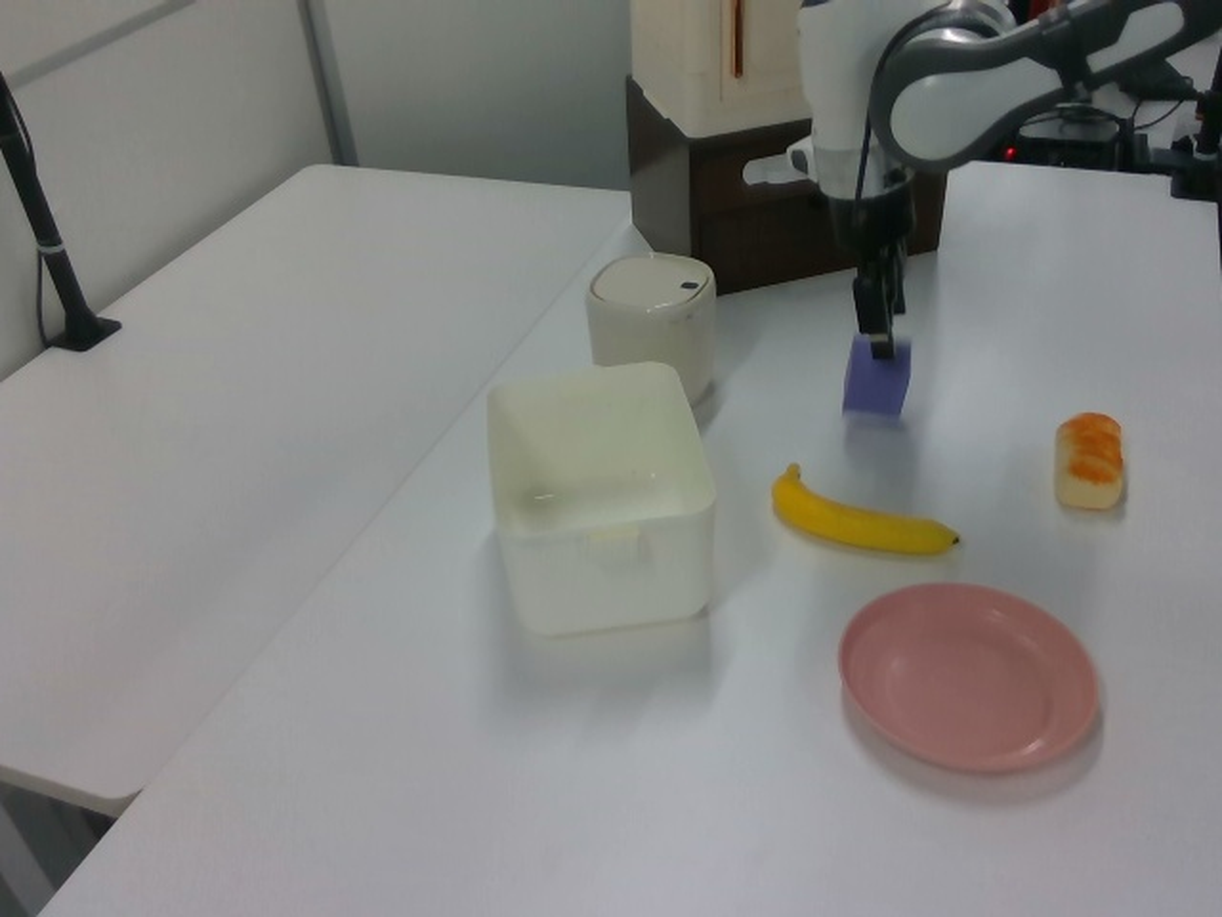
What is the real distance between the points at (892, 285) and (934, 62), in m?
0.266
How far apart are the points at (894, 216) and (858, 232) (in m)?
0.035
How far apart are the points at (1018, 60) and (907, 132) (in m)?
0.092
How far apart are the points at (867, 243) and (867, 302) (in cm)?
5.4
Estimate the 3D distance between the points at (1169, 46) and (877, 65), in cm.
22.8
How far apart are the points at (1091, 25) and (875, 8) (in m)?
0.184
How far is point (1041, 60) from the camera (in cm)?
84.4
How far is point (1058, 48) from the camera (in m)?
0.837
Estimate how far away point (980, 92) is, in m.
0.864
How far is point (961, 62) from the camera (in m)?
0.862
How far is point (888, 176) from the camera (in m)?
1.025
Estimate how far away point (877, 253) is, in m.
1.074
